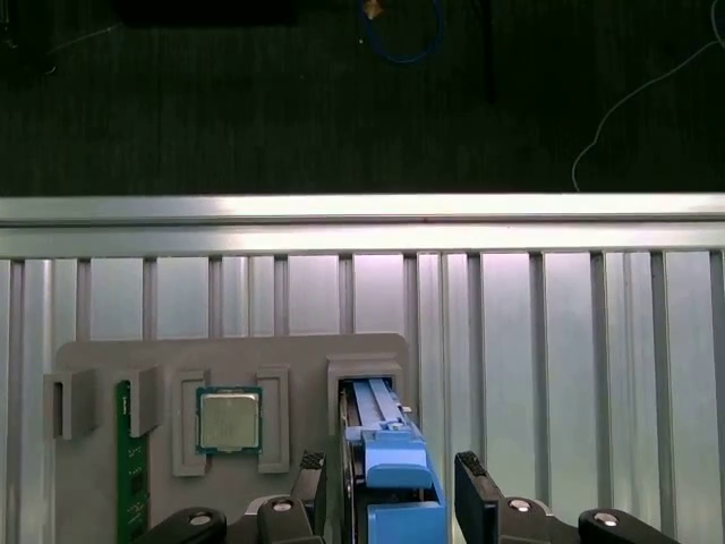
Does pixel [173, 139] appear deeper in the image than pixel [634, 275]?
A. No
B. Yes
B. Yes
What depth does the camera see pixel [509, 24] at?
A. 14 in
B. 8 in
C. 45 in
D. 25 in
C. 45 in
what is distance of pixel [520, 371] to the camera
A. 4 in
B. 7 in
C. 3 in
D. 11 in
D. 11 in
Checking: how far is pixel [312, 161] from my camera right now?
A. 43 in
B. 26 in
A. 43 in
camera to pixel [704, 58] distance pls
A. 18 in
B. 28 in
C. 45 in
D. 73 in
C. 45 in
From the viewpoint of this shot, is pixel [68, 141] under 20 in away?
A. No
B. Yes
A. No
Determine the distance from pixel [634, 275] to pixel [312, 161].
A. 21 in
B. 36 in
B. 36 in
